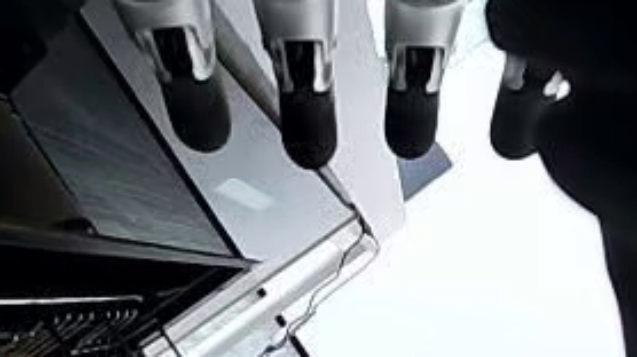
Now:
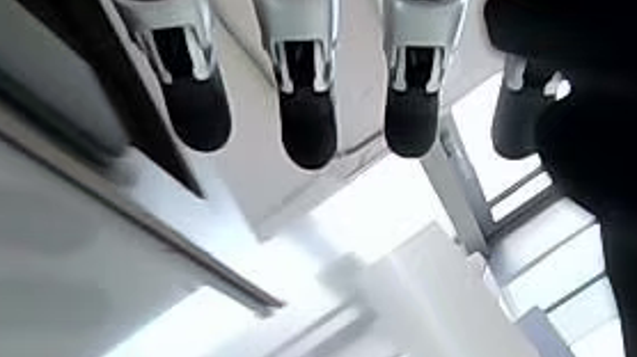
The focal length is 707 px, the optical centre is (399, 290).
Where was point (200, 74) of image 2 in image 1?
on the gripper
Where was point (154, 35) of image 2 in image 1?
on the gripper
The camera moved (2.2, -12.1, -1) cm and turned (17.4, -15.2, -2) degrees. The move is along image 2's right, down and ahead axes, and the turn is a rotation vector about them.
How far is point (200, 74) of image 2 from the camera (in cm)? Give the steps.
In image 1: it moves with the camera, so can't triangulate
Estimated depth ≈ 14.6 cm
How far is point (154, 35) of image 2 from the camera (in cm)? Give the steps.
In image 1: it moves with the camera, so can't triangulate
Estimated depth ≈ 13.2 cm
